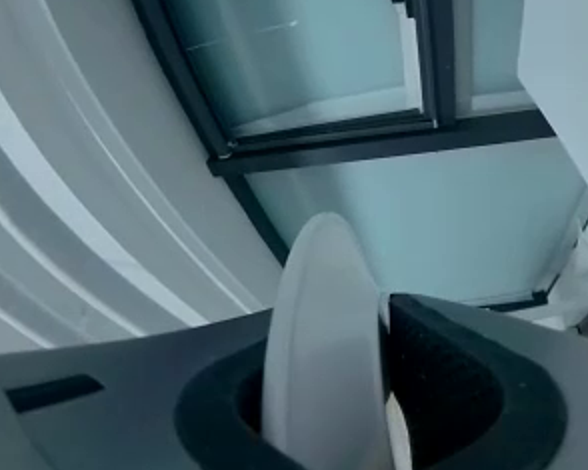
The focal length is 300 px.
- Work out how far the surface at (x=225, y=61) is from the camera's viewpoint. I need it in metres.
- I'd estimate 0.892 m.
- distance camera the surface at (x=131, y=231)
I need it in metres.
- 1.129 m, roughly.
- Distance of the surface at (x=229, y=51) relative to the surface at (x=225, y=61), in metres?
- I get 0.041 m.
- If I'm looking through this camera, how far away is the surface at (x=131, y=125), in metres?
- It's about 0.842 m away.
- How far does the surface at (x=245, y=57) lie from the point of view of this shot, in metres?
- 0.868 m, roughly.
- the depth at the surface at (x=229, y=51), in metres?
- 0.859 m, roughly.
